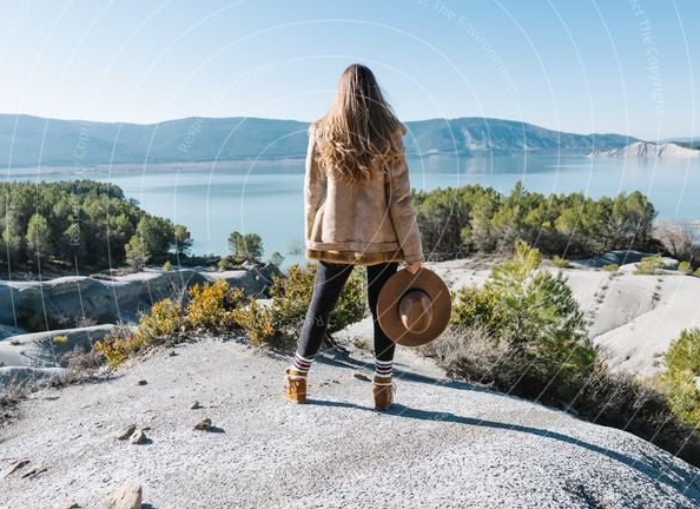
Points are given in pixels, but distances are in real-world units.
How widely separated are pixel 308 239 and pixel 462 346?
2.33 m

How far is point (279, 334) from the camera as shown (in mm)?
5315

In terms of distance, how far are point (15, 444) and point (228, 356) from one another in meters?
1.93

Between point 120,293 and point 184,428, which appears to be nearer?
point 184,428

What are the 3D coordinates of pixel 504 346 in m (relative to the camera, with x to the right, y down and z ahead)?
(1.47, 0.88, 5.20)

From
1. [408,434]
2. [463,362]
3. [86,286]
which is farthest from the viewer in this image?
[86,286]

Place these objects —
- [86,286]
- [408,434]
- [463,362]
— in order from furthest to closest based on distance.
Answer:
[86,286] > [463,362] > [408,434]

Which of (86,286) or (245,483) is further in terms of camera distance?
(86,286)

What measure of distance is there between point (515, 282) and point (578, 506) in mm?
3329

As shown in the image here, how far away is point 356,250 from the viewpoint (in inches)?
133

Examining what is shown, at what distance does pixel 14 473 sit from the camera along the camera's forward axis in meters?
3.00

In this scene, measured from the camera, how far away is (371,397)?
3.97 metres

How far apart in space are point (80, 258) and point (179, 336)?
105ft

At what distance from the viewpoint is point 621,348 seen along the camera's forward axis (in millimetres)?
14152

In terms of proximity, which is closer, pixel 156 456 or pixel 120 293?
pixel 156 456

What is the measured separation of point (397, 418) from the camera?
3.52 m

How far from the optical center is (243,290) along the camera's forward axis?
6.16 metres

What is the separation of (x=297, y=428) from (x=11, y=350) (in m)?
12.1

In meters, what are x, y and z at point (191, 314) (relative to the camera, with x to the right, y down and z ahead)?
(-1.73, 0.65, 5.71)

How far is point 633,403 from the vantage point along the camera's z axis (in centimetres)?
542

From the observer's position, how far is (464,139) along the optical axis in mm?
13872

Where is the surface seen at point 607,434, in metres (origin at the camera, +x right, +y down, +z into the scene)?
(1.72, 1.20, 3.72)

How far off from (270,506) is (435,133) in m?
9.20
